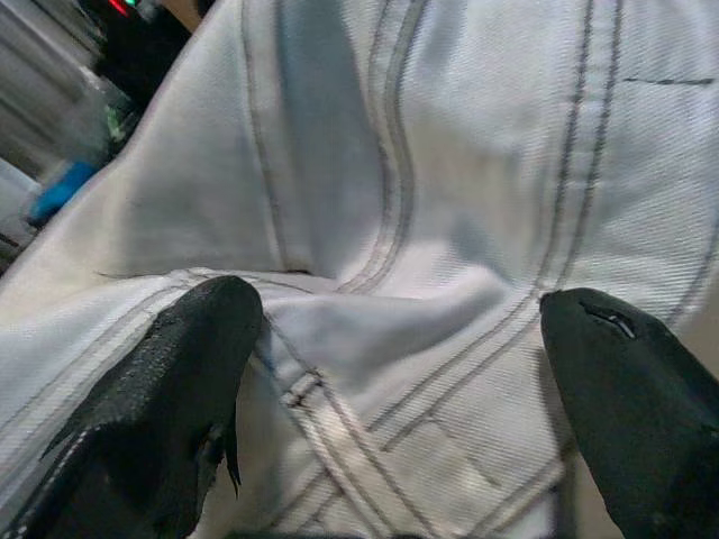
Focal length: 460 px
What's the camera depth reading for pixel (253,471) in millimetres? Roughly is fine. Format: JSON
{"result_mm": 95}
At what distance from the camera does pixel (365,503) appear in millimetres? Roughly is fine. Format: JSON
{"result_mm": 91}
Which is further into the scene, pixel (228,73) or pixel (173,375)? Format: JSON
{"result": "pixel (228,73)"}
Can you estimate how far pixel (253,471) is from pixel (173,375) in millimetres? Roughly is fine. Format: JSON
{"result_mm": 40}
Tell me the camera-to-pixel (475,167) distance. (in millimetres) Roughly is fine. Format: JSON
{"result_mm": 120}
